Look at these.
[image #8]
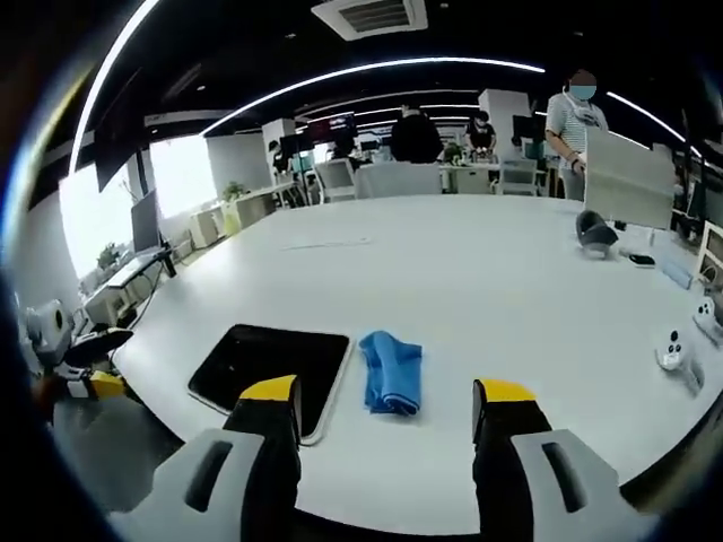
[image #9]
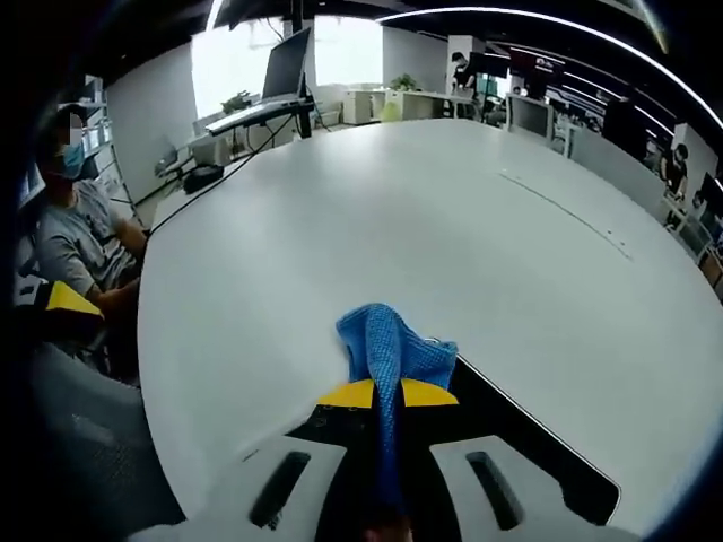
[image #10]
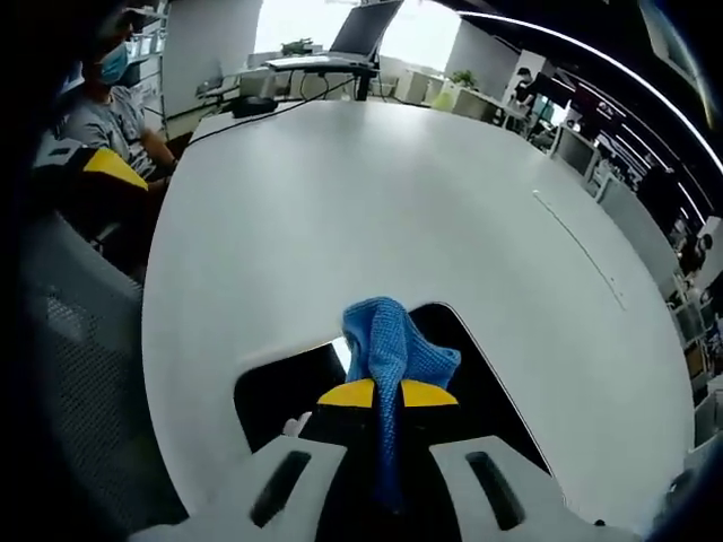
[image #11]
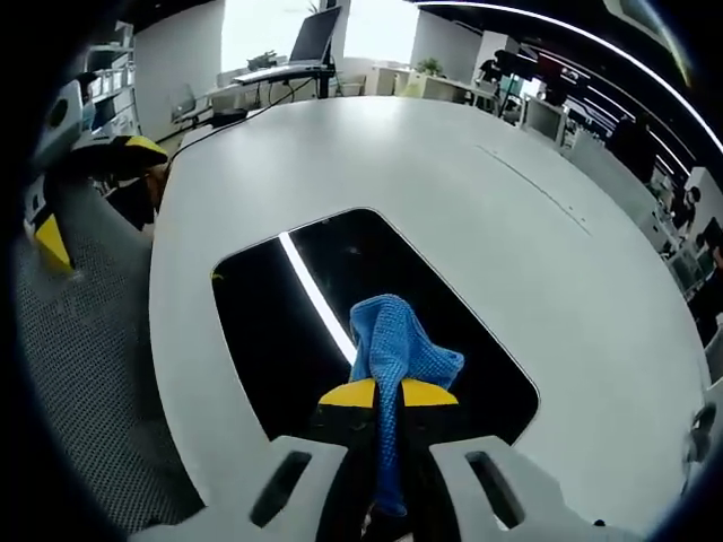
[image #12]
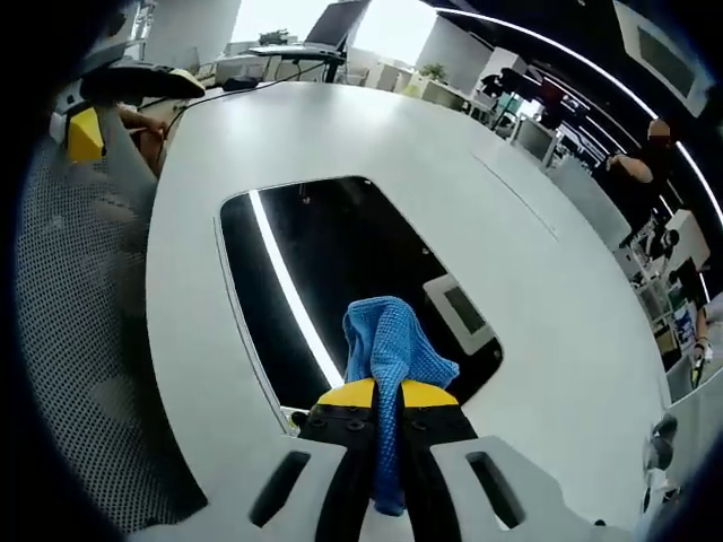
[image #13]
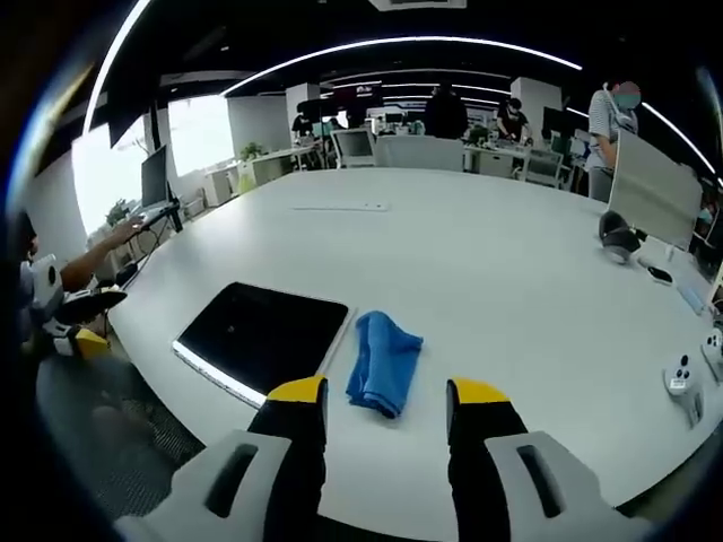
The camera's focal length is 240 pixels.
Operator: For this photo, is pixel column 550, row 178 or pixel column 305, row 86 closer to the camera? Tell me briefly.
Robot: Going with pixel column 550, row 178.
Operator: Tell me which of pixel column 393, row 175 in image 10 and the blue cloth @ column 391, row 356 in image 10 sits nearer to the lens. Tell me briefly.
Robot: The blue cloth @ column 391, row 356 in image 10 is in front.
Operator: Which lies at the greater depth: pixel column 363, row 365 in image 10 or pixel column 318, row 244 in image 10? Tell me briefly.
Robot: Looks like pixel column 318, row 244 in image 10.
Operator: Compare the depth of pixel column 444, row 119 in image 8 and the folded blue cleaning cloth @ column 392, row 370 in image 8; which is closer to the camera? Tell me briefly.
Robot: Looks like the folded blue cleaning cloth @ column 392, row 370 in image 8.
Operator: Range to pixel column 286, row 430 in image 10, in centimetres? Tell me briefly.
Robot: It's about 9.9 cm away.
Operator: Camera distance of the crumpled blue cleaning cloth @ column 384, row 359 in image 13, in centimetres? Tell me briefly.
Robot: Around 19.8 cm.
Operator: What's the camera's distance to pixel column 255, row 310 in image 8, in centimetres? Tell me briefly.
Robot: The camera is 41.4 cm from pixel column 255, row 310 in image 8.
